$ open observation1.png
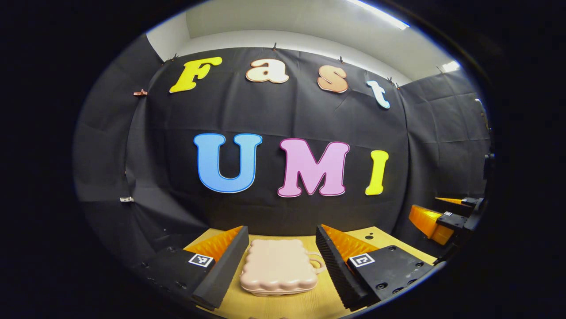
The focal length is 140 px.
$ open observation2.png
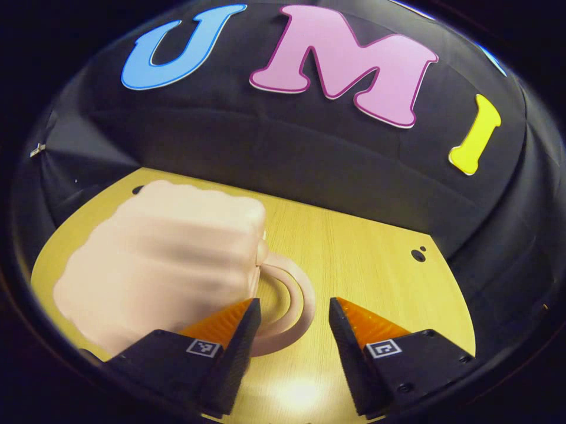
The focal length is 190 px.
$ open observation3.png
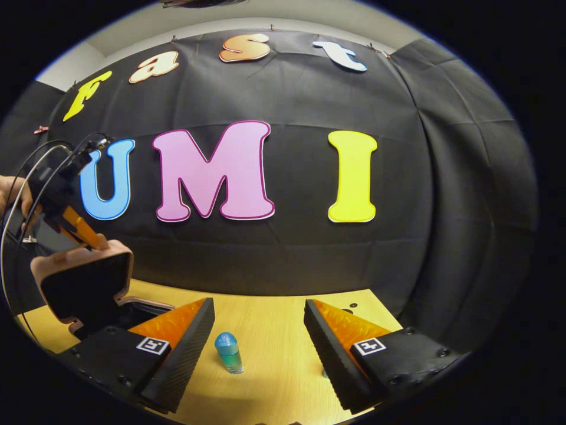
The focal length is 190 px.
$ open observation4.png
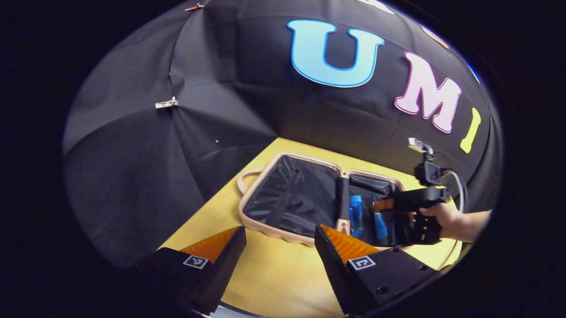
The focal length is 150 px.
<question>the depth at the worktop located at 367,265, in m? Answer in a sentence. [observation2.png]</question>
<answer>It's about 0.388 m away.</answer>
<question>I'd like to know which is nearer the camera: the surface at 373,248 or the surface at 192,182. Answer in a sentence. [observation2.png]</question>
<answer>The surface at 373,248 is in front.</answer>
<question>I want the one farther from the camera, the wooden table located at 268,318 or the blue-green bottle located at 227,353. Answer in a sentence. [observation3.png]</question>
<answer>The more distant is the wooden table.</answer>
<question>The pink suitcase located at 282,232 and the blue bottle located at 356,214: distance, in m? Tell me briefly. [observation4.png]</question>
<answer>~0.219 m</answer>
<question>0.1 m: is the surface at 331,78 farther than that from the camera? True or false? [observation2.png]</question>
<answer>true</answer>
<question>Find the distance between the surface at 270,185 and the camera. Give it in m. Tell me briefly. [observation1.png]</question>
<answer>0.668 m.</answer>
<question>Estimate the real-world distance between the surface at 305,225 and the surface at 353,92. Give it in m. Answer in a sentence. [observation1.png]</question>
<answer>I get 0.930 m.</answer>
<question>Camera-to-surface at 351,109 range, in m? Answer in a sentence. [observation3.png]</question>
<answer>It's roughly 0.501 m from the lens.</answer>
